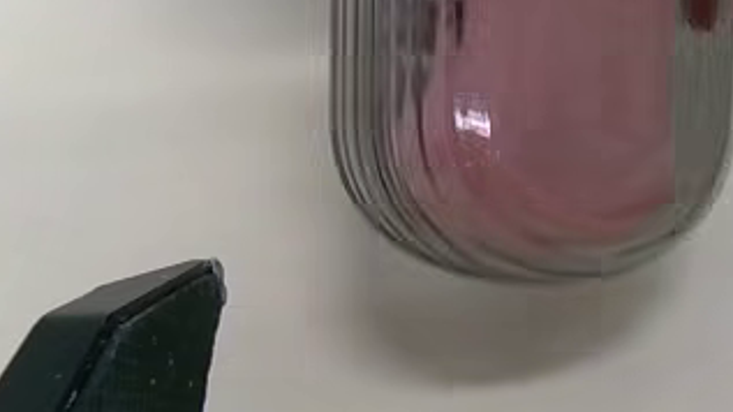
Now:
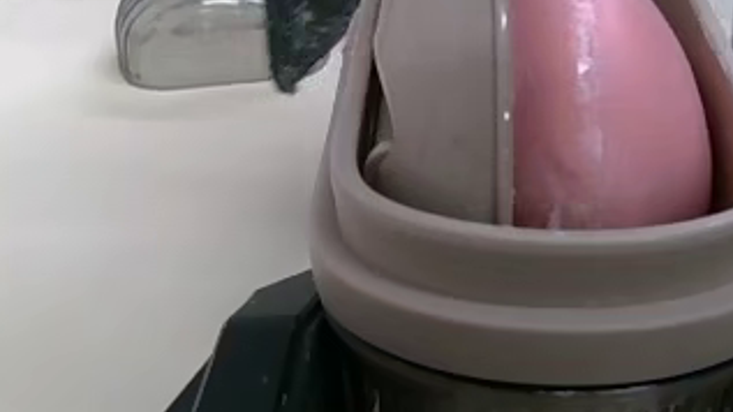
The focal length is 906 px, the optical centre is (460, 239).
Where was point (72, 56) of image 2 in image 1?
out of view
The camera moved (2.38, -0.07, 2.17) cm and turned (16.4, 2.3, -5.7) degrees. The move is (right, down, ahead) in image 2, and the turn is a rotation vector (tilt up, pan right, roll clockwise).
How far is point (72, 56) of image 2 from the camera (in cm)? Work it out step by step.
Match in image 1: out of view, so can't triangulate
Depth by eye ≈ 28.9 cm
